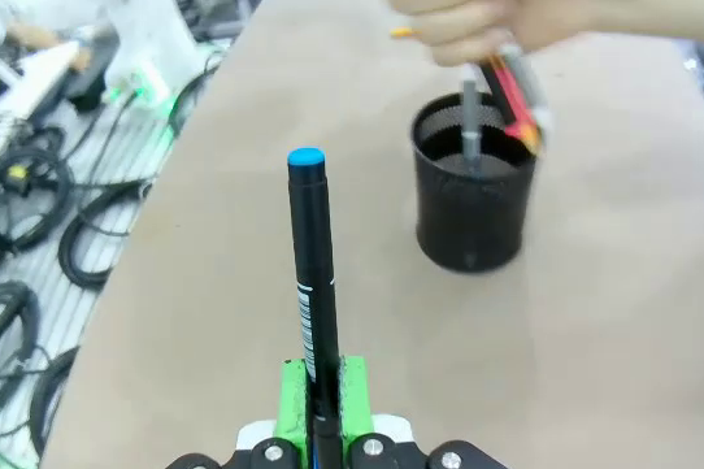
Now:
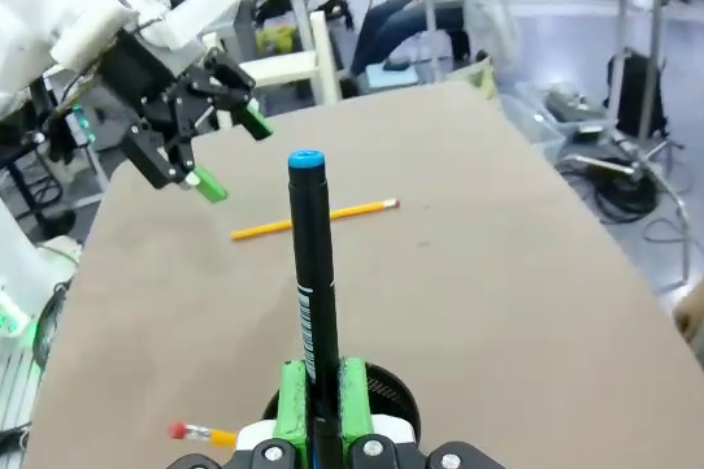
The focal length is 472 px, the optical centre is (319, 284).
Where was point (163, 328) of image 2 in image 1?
[315, 90]
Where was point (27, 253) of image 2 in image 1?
[181, 34]
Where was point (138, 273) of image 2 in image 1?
[296, 50]
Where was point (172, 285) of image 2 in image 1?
[328, 61]
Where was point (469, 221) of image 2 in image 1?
[605, 73]
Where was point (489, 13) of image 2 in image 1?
out of view
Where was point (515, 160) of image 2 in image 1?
[653, 44]
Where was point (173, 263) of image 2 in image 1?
[331, 46]
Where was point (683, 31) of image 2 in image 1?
out of view
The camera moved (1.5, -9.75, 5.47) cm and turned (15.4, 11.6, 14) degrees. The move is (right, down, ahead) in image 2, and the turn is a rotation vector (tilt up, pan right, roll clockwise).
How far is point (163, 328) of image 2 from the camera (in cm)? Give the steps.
In image 1: (315, 90)
Lens distortion: too large to triangulate
Estimated depth ≈ 43.6 cm
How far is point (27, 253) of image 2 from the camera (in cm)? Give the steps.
In image 1: (181, 34)
Lens distortion: too large to triangulate
Estimated depth ≈ 66.2 cm
